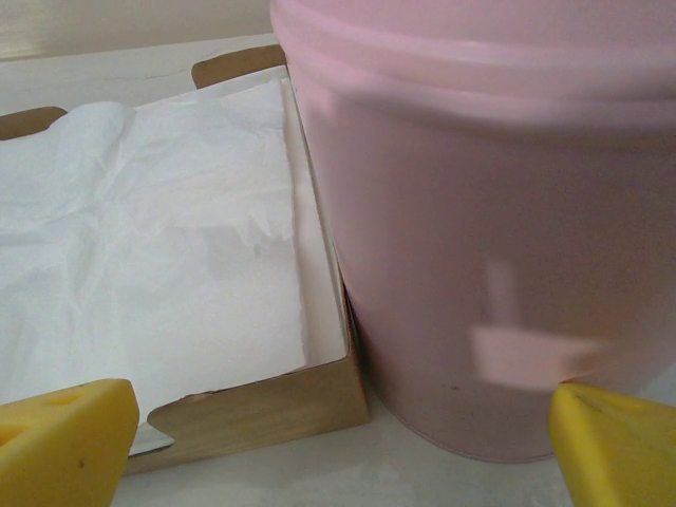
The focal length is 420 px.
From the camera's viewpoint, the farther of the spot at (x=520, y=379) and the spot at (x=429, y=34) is the spot at (x=520, y=379).
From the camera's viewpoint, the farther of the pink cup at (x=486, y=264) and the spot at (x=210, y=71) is the spot at (x=210, y=71).
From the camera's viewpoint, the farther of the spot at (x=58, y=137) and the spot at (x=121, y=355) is the spot at (x=58, y=137).
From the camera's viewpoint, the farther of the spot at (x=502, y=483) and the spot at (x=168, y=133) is the spot at (x=168, y=133).
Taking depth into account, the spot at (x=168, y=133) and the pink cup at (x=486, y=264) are twenty-one centimetres apart.
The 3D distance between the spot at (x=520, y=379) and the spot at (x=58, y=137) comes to twenty-seven centimetres.
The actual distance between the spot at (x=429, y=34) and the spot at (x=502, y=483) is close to fourteen centimetres.
